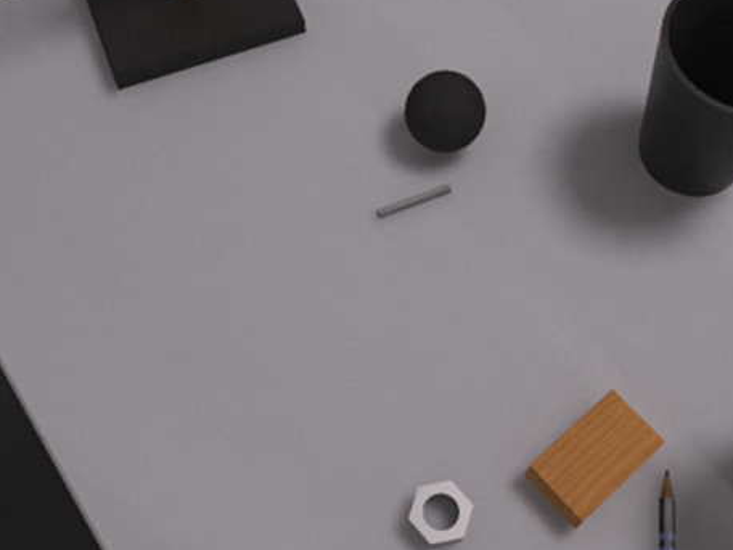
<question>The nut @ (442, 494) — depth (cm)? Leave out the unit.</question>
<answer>46.2</answer>
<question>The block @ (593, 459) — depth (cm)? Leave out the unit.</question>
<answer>46.0</answer>
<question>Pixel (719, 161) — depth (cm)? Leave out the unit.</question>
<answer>48.8</answer>
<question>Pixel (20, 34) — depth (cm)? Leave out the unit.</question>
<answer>57.7</answer>
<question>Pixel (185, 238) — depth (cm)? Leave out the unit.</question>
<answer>52.6</answer>
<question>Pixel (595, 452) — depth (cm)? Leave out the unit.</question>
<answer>46.1</answer>
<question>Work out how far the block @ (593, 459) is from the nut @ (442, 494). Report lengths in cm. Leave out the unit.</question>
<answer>7.0</answer>
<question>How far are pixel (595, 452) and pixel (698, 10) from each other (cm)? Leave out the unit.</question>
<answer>21.9</answer>
